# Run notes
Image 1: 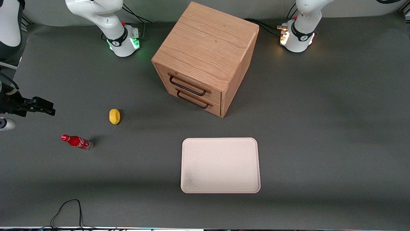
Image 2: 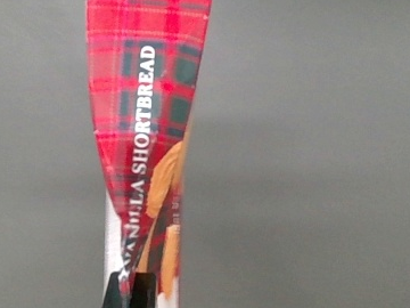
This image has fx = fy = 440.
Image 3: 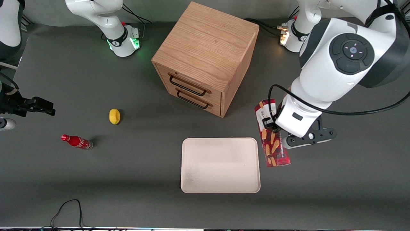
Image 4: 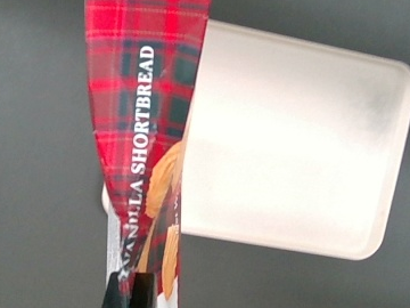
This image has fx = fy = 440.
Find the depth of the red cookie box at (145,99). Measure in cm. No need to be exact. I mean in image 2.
It's roughly 14 cm from the lens.
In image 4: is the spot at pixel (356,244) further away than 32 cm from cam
Yes.
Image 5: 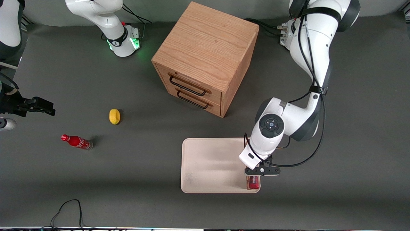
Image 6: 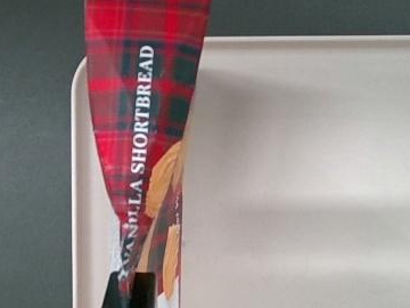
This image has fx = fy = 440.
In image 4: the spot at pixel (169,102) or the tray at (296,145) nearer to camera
The spot at pixel (169,102) is nearer.
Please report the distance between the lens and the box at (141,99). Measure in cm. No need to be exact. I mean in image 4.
It's 14 cm away.
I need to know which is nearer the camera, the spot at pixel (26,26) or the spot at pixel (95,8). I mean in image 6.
The closer one is the spot at pixel (95,8).
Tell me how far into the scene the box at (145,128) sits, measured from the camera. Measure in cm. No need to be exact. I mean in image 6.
Roughly 14 cm from the viewpoint.
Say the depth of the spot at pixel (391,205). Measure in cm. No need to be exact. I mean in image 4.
Its depth is about 62 cm.
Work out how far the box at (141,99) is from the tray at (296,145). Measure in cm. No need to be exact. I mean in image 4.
approx 47 cm
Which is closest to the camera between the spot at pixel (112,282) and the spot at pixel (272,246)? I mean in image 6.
Closer: the spot at pixel (112,282)
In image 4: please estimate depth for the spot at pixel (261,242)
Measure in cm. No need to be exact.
Roughly 59 cm.
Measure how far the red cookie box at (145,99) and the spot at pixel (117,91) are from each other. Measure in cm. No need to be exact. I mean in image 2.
It comes to 1 cm.
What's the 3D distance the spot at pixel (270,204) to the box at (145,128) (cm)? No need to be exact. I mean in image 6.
~16 cm
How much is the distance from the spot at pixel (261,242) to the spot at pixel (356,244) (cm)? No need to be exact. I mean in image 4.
Somewhere around 13 cm.
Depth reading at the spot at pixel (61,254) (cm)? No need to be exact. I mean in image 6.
Looks like 27 cm.
